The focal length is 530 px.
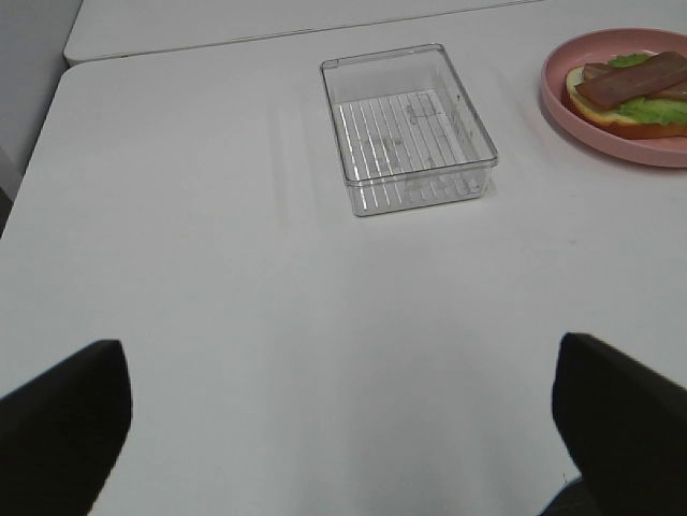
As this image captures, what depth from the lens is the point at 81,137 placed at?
589 mm

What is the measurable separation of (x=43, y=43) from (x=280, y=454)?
57.9 cm

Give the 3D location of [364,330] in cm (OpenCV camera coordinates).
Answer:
(1.8, 7.4, 40.8)

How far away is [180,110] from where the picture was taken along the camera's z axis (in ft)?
2.00

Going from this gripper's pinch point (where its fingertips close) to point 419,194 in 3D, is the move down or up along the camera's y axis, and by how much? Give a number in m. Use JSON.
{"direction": "up", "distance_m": 0.068}

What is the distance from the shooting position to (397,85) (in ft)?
1.95

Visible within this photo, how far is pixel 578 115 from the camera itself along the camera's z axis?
529mm

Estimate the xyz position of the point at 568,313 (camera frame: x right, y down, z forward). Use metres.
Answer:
(0.172, 0.060, 0.405)

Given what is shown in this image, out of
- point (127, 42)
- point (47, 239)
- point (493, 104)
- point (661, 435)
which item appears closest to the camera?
point (661, 435)

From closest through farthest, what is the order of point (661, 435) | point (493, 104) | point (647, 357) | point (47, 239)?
point (661, 435) → point (647, 357) → point (47, 239) → point (493, 104)

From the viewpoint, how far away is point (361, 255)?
0.46 meters

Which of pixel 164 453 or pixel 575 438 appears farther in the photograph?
pixel 164 453

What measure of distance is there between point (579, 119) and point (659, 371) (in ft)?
0.80

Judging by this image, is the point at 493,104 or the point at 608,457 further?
the point at 493,104

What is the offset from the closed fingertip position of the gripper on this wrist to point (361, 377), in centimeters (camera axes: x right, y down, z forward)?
(1.4, 7.2, 26.2)

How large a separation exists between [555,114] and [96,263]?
1.506ft

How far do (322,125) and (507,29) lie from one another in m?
0.28

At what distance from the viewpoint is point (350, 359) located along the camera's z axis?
0.39 m

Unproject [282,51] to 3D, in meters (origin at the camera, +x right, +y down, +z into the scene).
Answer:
(-0.074, -0.232, 0.674)

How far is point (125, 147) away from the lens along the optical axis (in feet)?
1.87

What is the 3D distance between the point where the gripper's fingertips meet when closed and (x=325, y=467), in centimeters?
25.3

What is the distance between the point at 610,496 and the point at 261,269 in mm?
373

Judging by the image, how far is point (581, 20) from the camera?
0.67 metres

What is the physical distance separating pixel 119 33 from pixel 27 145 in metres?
0.23

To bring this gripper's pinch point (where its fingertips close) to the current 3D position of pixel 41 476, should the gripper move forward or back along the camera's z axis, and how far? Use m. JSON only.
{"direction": "back", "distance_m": 0.033}

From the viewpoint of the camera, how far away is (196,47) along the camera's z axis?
0.69 metres

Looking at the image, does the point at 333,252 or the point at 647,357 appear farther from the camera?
the point at 333,252
